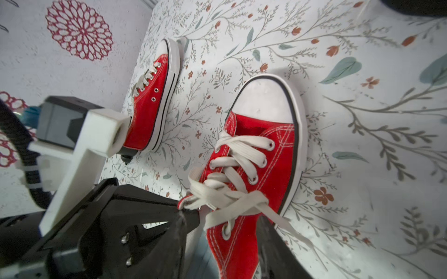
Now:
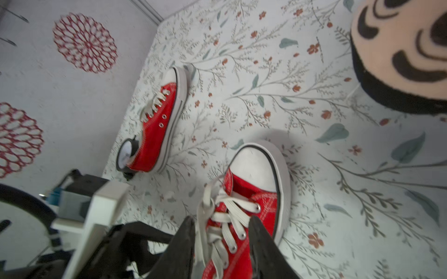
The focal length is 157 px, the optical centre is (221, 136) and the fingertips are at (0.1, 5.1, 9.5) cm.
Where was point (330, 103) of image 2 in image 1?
[336, 37]
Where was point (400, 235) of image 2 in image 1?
[436, 174]
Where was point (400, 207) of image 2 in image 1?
[434, 140]
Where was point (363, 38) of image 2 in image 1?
out of view
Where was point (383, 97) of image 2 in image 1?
[410, 5]
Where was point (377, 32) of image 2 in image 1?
out of view
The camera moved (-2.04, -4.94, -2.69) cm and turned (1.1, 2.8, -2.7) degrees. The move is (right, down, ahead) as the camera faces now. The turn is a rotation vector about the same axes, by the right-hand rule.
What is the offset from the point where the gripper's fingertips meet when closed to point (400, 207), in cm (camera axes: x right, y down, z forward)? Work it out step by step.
Same point in image 1: (434, 140)
Lens distortion: small
With the camera's turn undone = (434, 140) rotated by (-1.1, -2.8, 2.7) degrees = (413, 152)
Shift in y = 152 - 207 = -55 px
Pixels from centre = 152 - 136 = 16 px
Depth = (focal length × move down - pixels from centre × move ahead) / shift = (157 × (-4.94) - 16 × (-2.69)) / (-55) = (-775.58 - (-43.04)) / (-55) = -732.54 / (-55) = 13.3 cm
Right of the camera ≈ 15.2 cm
Down from the camera ≈ 5.7 cm
From the fingertips = (right, down, depth) - fingertips = (15.2, 5.7, 13.3) - (0.1, 5.1, 9.5) = (15.1, 0.6, 3.8) cm
Between the fingers? no
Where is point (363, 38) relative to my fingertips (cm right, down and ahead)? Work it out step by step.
Same point in image 1: out of view, so can't triangulate
Depth ≈ 13.7 cm
Right of the camera ≈ 12.5 cm
Down from the camera ≈ -8.1 cm
From the fingertips = (right, down, depth) - fingertips = (12.5, -8.1, 13.7) - (0.1, 5.1, 9.5) = (12.4, -13.2, 4.2) cm
Between the fingers? no
